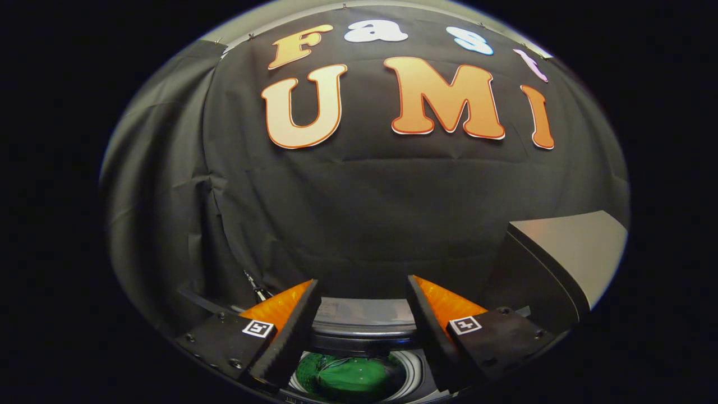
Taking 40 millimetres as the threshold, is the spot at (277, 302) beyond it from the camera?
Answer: Yep
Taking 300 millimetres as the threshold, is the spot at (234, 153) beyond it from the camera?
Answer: Yep
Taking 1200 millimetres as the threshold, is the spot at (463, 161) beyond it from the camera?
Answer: Nope
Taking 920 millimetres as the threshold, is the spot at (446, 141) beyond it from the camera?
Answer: Nope
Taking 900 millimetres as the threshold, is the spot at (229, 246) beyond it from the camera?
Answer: Nope
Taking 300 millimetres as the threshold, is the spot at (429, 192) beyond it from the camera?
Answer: Yep
